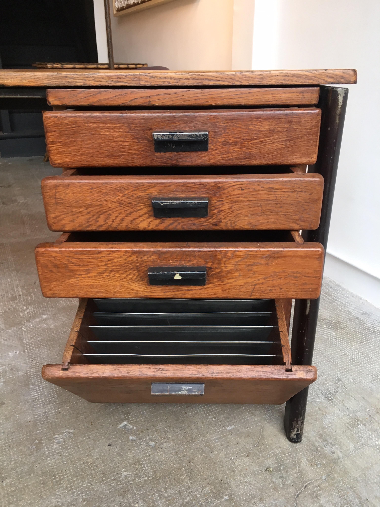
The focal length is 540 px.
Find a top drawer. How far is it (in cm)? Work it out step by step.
Location: (183, 138)
Edges: (47, 138), (317, 136)
Span in pixels = sqrt((317 - 47)^2 + (138 - 136)^2) = 270 px
True span ≈ 44.6 cm
Depth = focal length * true span / span in pixels = 540 * 44.6 / 270 = 89.2 cm
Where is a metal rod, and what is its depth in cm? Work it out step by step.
Location: (319, 236)
Edges: (291, 441), (337, 89)
Span in pixels = sqrt((337 - 291)^2 + (441 - 89)^2) = 355 px
True span ≈ 66.1 cm
Depth = focal length * true span / span in pixels = 540 * 66.1 / 355 = 100.5 cm
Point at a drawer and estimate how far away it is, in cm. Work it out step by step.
Location: (181, 265)
Edges: (37, 265), (321, 265)
Span in pixels = 321 - 37 = 284 px
True span ≈ 48.9 cm
Depth = focal length * true span / span in pixels = 540 * 48.9 / 284 = 93.0 cm
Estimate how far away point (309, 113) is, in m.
0.886
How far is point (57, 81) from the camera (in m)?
0.870
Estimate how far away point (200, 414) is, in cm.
120.1
